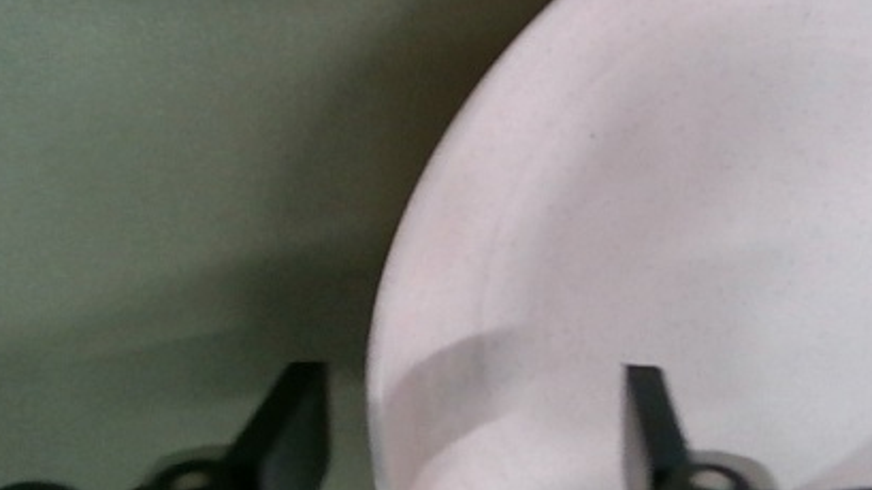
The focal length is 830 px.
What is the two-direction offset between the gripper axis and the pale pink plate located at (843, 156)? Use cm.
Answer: Right: 8.5 centimeters; up: 5.2 centimeters.
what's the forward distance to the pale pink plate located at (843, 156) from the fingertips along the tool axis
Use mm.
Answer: 33 millimeters.
